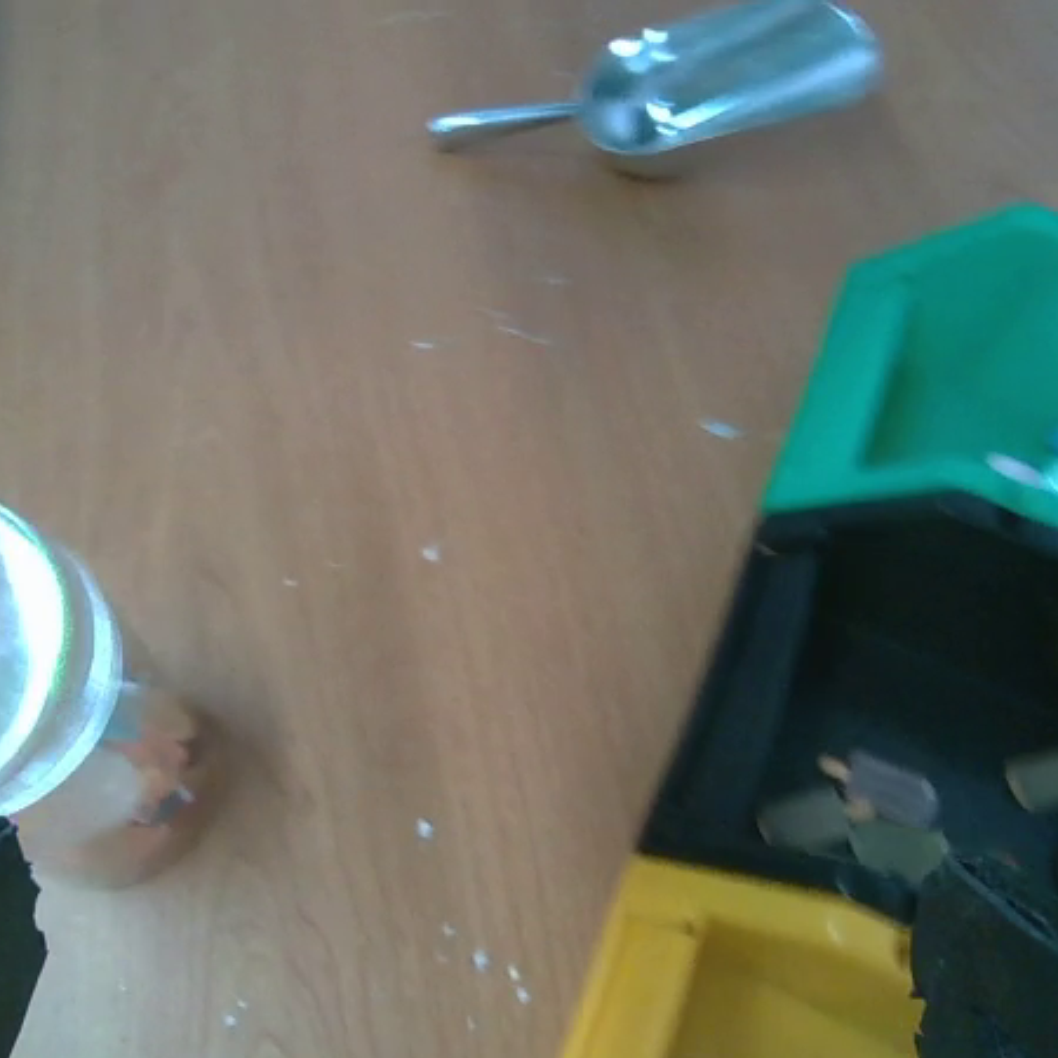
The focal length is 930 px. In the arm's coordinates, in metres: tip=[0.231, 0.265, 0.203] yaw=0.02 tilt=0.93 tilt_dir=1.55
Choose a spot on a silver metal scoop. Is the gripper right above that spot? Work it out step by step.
Silver metal scoop: at (730, 74)
Going straight down, the gripper lands at: (446, 985)
Error right in the image ≈ 0.108 m
Error up in the image ≈ 0.341 m
Image right, in the arm's axes = (cos(yaw), sin(yaw)) = (cos(0.02), sin(0.02)) = (1.000, 0.020)
Image up, in the arm's axes = (-sin(yaw), cos(yaw)) = (-0.020, 1.000)
Move = error right × image right + error up × image up = 0.108 × (1.000, 0.020) + 0.341 × (-0.020, 1.000) = (0.101, 0.343) m
Target = tip + move = (0.231, 0.265) + (0.101, 0.343) = (0.332, 0.608) m
Length of the move = √(0.101² + 0.343²) = 0.358 m
Lined up (within 0.02 m)? 0.358 ≥ 0.02, so no
